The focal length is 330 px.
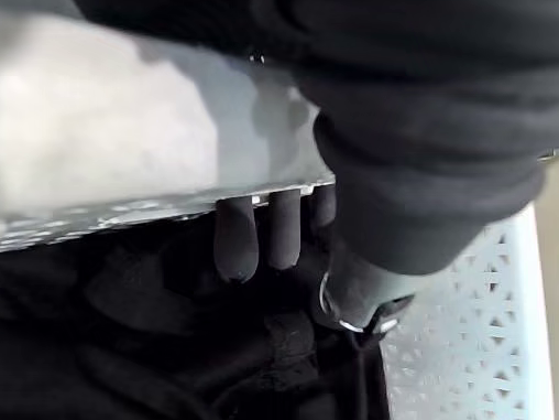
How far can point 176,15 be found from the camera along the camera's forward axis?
0.082 metres

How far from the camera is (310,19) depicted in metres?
0.042

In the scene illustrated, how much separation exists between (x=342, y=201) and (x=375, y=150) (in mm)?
17

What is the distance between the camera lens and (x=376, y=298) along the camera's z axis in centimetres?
8.9

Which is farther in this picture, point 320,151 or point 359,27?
point 320,151

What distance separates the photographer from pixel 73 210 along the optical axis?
0.051 meters

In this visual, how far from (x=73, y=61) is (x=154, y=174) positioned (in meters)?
0.021

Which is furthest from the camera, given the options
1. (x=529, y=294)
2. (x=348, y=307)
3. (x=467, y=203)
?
(x=529, y=294)

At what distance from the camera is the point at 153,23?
0.086 metres

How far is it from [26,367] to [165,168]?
87 millimetres

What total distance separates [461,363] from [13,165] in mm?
185

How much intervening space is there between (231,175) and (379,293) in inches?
1.93

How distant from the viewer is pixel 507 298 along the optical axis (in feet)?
0.459

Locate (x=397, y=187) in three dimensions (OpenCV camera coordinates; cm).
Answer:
(1.9, -0.4, 5.5)

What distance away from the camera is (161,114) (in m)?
0.056

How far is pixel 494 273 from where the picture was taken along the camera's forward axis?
0.466ft

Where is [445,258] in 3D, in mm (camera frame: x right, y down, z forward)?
(35, 10, 72)

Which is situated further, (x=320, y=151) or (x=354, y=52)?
(x=320, y=151)

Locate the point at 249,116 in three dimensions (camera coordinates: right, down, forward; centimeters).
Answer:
(-0.6, -1.8, 6.4)

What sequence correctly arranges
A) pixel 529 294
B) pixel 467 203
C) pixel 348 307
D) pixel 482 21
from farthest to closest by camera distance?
pixel 529 294
pixel 348 307
pixel 467 203
pixel 482 21

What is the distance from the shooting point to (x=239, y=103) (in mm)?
62

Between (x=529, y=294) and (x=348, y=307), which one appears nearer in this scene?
(x=348, y=307)

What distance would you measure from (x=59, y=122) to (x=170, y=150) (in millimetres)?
17
